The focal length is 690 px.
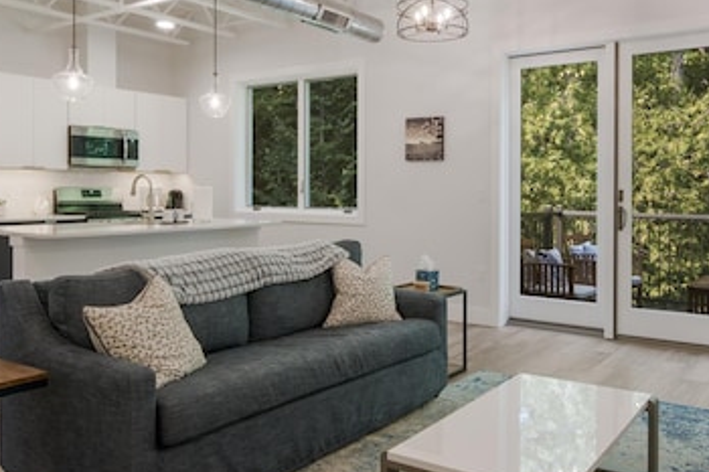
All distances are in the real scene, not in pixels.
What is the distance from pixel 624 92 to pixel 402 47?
7.45ft

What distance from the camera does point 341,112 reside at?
24.2 ft

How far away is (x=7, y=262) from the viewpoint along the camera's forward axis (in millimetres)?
4865

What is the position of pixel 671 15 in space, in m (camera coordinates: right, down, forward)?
(2.42, -1.68, 4.90)

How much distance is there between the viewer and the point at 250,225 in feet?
20.5

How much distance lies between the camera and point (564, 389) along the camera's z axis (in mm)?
2908

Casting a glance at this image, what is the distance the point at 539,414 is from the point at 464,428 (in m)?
0.33

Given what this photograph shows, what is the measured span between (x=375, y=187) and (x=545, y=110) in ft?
6.33

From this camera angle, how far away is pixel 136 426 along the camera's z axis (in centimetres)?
247

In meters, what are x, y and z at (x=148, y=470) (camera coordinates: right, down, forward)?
(-0.69, 0.80, 2.51)

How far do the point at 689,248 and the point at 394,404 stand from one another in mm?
2917

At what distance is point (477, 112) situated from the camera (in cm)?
604

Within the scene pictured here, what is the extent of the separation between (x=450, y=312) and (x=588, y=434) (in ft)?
12.5

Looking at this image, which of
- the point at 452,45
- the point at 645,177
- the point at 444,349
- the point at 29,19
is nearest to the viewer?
the point at 444,349

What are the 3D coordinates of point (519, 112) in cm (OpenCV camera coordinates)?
(148, -111, 595)

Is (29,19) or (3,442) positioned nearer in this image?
(3,442)

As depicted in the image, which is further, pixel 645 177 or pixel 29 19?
pixel 29 19

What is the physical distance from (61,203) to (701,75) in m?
6.50

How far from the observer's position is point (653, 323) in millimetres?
5277

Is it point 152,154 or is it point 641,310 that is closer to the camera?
point 641,310

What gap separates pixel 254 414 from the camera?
9.24 ft

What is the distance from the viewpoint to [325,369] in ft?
10.2

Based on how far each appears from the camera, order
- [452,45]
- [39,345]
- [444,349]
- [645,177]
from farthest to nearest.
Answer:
[452,45], [645,177], [444,349], [39,345]
